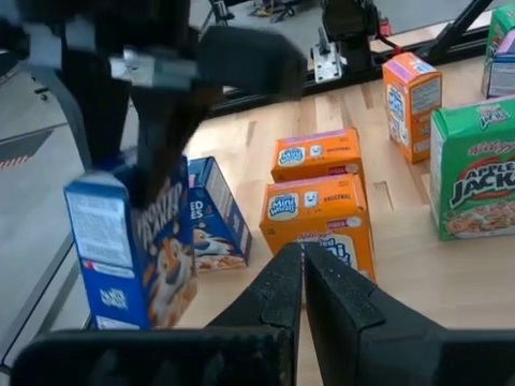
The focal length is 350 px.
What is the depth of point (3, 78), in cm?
506.2
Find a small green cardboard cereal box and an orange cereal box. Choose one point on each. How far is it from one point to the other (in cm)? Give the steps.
Small green cardboard cereal box: pixel (493, 134), depth ~ 24.6 cm
Orange cereal box: pixel (321, 154), depth ~ 27.7 cm
Difference in the image plane ~ 11.9 cm
Depth difference = 27.7 - 24.6 = 3.1 cm
Total distance = sqrt(difference in the image plane**2 + depth difference**2) = sqrt(11.9**2 + 3.1**2) = 12.3 cm
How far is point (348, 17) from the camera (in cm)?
57.0
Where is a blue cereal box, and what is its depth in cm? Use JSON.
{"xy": [132, 241], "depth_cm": 19.3}
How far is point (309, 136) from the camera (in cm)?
29.7
